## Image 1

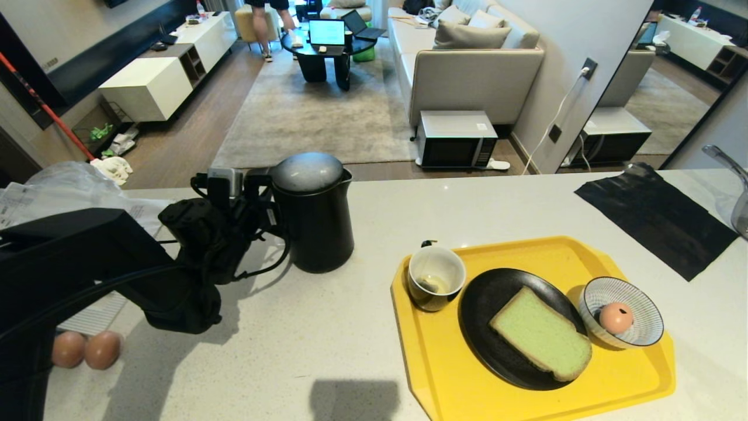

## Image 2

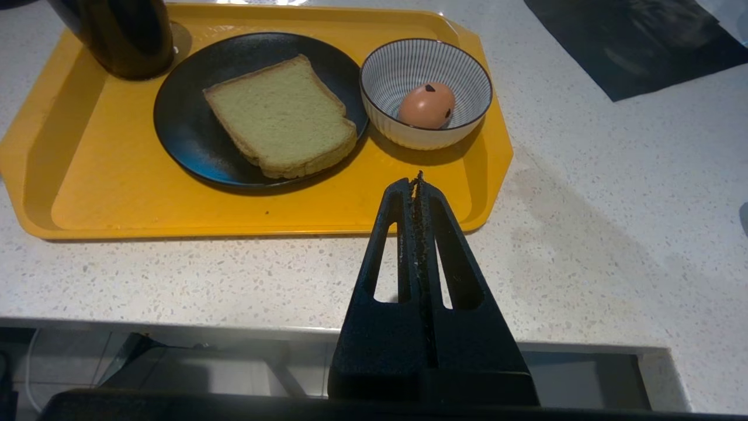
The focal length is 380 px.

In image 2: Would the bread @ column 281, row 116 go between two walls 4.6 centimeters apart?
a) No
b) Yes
a) No
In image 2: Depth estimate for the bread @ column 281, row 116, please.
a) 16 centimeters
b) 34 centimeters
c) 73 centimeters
b) 34 centimeters
